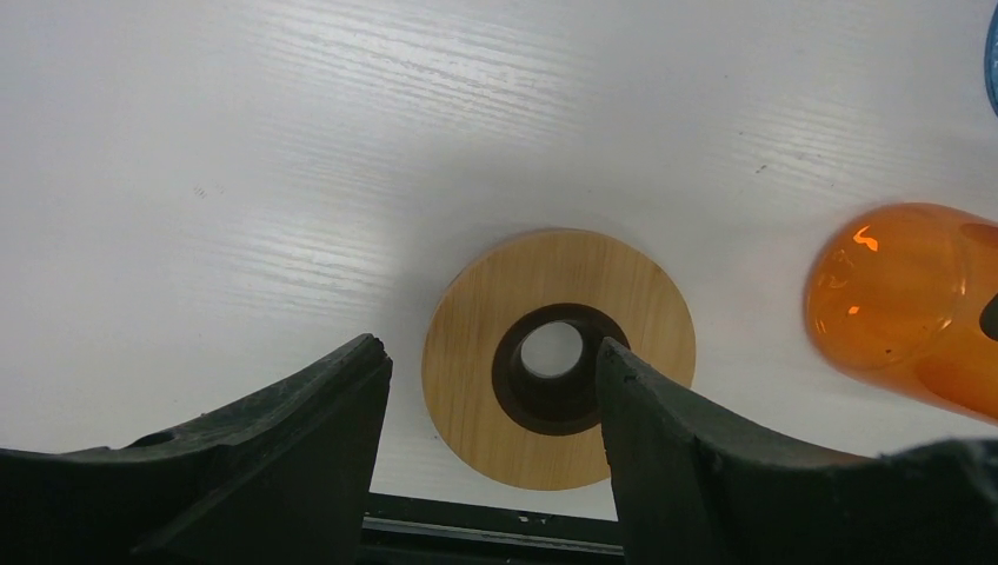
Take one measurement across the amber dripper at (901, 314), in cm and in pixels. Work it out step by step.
Actual span ≈ 8.7 cm
Edge pixels: (901, 204), (901, 392)
Span in the image = 392 − 204 = 188 px
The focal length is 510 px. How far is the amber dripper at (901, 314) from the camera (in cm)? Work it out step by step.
Depth = focal length × actual span ÷ span in the image = 510 × 8.7 ÷ 188 = 23.6 cm
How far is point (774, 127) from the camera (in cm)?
22.6
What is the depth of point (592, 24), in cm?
20.8
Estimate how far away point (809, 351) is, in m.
0.259
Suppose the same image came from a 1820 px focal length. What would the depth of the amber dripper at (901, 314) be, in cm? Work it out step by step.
Depth = focal length × actual span ÷ span in the image = 1820 × 8.7 ÷ 188 = 84.2 cm
